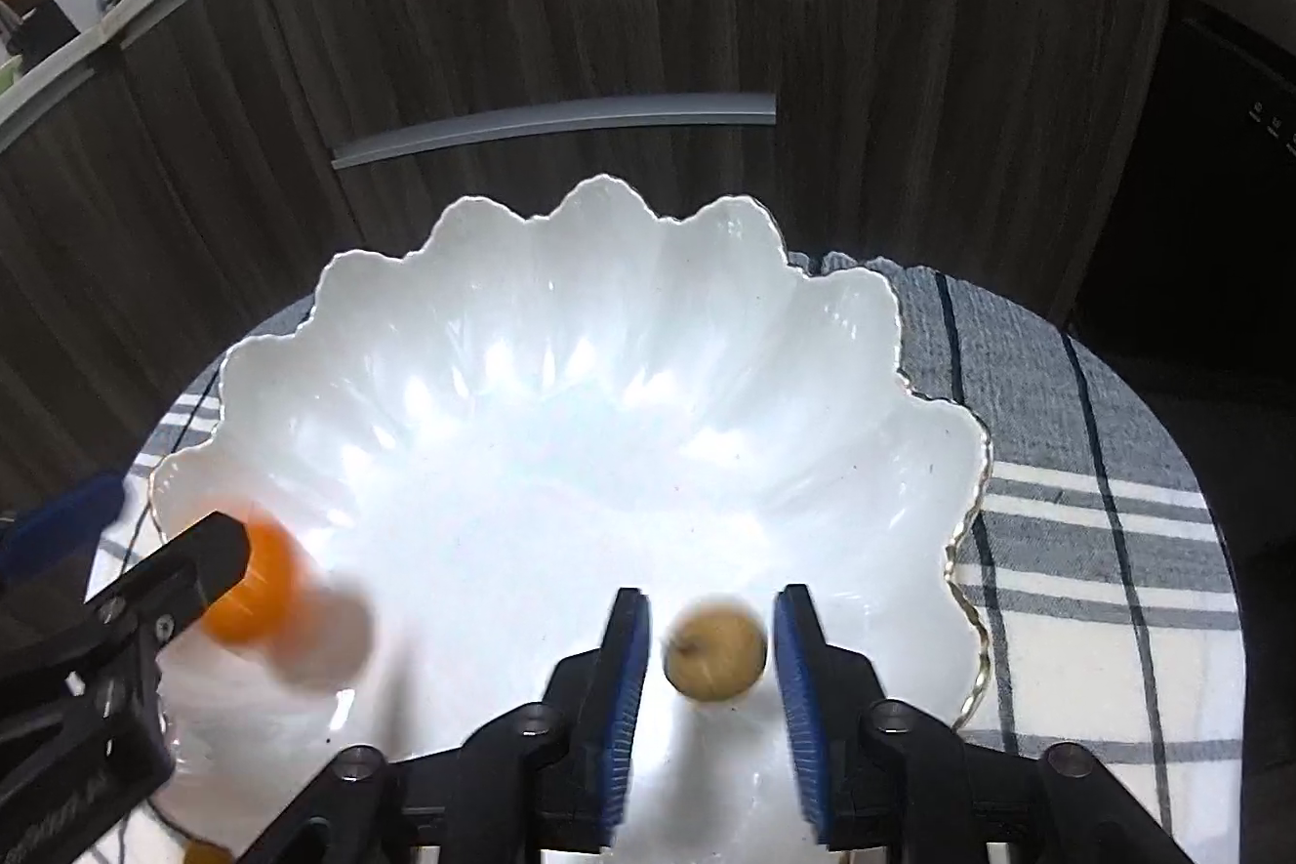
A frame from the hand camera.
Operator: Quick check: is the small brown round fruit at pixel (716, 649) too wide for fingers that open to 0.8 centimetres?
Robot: yes
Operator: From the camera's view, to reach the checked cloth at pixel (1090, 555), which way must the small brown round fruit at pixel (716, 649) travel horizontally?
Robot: right
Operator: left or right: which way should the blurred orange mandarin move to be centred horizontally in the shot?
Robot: right
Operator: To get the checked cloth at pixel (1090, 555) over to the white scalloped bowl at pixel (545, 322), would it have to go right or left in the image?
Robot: left
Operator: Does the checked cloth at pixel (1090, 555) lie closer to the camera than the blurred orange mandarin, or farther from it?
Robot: farther
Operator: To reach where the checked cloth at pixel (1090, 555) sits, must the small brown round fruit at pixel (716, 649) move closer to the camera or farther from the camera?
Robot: farther
